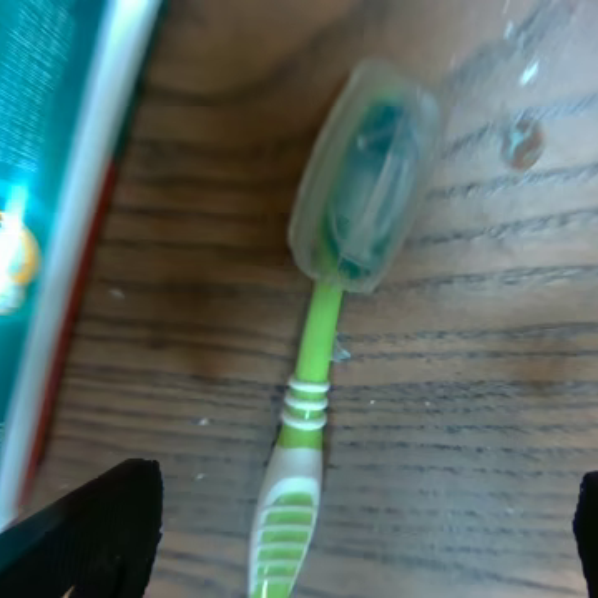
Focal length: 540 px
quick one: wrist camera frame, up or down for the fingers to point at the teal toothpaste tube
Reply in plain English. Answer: Up from the camera's view.
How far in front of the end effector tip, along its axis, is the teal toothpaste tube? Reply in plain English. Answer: Roughly 2.8 cm ahead of the tips.
